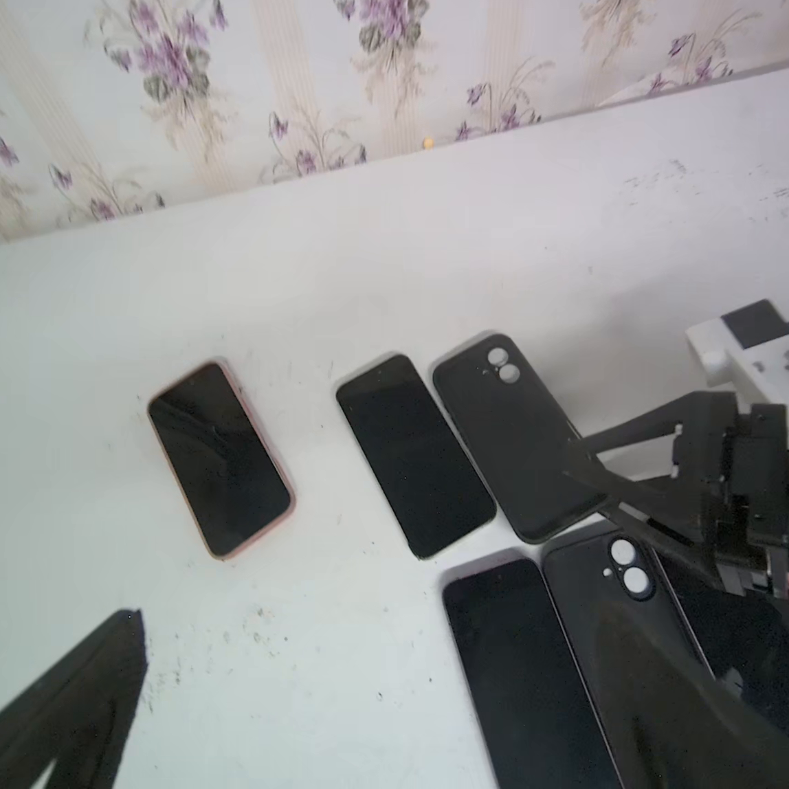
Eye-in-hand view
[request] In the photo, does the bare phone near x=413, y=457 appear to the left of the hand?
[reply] nope
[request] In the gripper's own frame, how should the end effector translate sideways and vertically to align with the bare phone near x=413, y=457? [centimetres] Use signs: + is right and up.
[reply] 3.2, -13.2
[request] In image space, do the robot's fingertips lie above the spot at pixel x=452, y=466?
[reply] nope
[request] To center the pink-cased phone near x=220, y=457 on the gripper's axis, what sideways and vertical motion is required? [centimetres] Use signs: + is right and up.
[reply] -12.3, -14.0
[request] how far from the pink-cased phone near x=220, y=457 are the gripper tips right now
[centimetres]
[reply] 30.7
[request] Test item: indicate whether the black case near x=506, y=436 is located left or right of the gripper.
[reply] right
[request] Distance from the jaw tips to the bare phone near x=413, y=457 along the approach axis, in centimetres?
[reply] 23.3
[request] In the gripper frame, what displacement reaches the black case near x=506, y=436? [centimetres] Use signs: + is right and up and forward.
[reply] 10.5, -12.0, 24.1
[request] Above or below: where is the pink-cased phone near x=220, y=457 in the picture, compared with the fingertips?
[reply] above
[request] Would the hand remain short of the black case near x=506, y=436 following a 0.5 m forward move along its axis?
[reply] nope
